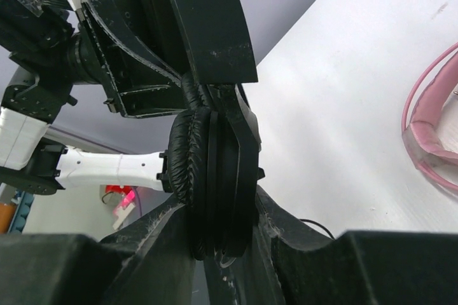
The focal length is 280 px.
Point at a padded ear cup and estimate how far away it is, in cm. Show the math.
Pixel: (188, 136)
Edge pixels: (170, 182), (206, 183)
Size in the image = √((206 - 170)² + (183 - 182)²) = 36 px
True size ≈ 1.4 cm
Depth = focal length × true size / size in the image = 280 × 1.4 / 36 = 10.9 cm
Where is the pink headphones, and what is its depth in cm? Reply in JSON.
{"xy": [428, 154], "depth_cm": 29.2}
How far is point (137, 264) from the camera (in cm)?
4.6
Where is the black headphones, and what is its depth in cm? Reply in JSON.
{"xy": [201, 154], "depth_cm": 10.3}
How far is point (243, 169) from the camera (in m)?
0.103
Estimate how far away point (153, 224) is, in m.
0.084
